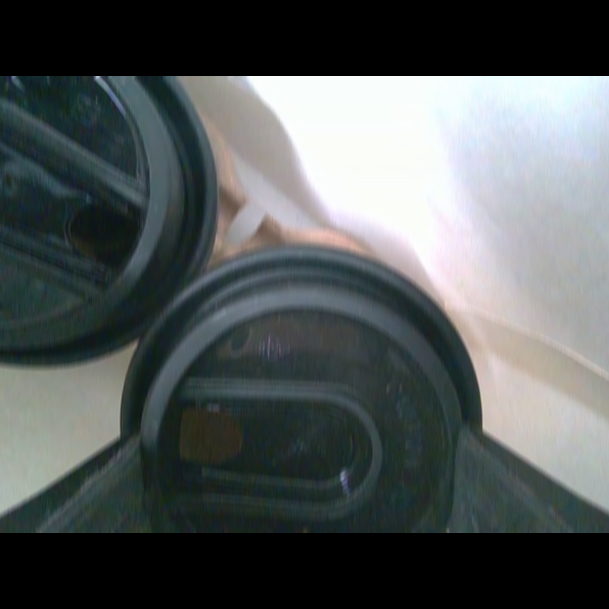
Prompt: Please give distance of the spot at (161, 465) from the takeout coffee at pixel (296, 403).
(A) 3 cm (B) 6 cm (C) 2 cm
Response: (A)

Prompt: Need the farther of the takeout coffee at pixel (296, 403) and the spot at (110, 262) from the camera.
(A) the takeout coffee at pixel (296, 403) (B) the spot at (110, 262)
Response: (B)

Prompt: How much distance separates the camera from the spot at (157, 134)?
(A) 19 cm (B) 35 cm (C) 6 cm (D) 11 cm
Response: (D)

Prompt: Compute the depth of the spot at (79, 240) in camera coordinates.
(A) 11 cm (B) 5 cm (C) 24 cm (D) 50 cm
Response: (A)

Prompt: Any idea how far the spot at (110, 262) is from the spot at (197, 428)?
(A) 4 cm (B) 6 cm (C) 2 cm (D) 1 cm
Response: (B)

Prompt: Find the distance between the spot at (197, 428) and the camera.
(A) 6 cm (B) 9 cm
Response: (B)

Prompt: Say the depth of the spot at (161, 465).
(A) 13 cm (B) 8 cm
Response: (B)

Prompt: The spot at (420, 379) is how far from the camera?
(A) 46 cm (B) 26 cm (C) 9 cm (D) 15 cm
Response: (C)

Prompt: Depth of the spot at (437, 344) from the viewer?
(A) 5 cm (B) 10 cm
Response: (B)

